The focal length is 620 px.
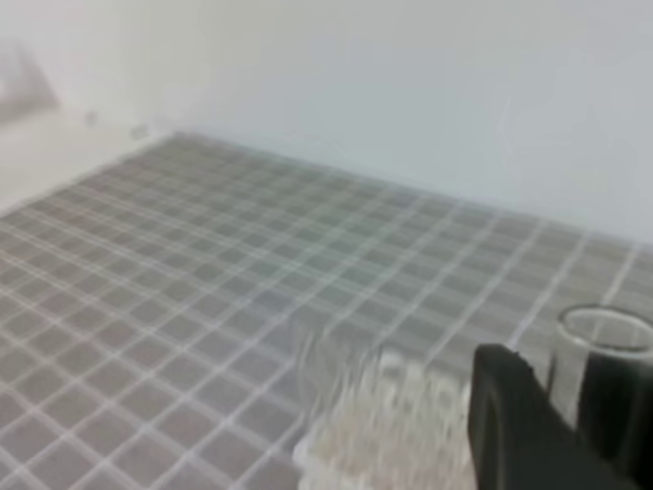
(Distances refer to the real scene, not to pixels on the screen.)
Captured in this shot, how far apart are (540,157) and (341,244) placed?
0.229 m

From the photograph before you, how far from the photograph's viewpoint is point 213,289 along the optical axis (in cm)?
63.2

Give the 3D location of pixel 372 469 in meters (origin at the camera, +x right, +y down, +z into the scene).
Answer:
(0.033, 0.117, 0.352)

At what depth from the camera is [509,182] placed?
27.21 inches

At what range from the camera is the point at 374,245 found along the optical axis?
2.253ft

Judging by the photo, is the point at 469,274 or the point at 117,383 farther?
the point at 469,274

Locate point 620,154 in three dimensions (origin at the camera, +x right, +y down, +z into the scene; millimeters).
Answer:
(295, -104, 604)

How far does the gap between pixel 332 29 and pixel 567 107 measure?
28.7 cm

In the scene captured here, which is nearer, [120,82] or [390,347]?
[390,347]

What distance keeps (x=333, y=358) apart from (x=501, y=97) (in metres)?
0.333

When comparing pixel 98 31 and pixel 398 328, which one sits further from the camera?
pixel 98 31

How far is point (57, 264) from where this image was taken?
27.29 inches

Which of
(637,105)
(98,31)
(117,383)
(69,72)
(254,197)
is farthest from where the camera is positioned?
(69,72)

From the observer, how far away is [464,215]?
730mm

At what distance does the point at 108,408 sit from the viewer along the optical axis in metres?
0.493

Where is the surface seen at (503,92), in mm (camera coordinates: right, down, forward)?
(194, -176, 646)

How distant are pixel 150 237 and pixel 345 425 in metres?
0.438

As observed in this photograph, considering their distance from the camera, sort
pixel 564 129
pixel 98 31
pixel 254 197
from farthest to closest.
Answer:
pixel 98 31
pixel 254 197
pixel 564 129

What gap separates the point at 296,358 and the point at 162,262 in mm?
230

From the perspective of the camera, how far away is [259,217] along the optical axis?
76.2 centimetres

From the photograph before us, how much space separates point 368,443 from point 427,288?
0.877 ft

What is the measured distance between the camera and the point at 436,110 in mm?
705

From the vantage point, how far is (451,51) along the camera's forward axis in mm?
659
